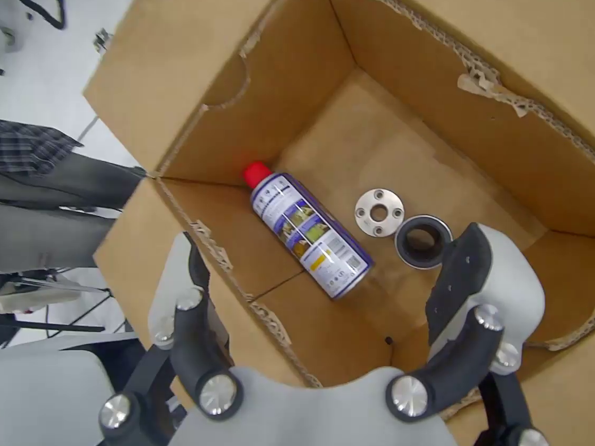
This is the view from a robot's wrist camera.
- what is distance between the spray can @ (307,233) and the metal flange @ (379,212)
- 9.0 centimetres
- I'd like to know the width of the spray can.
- 6.0 centimetres
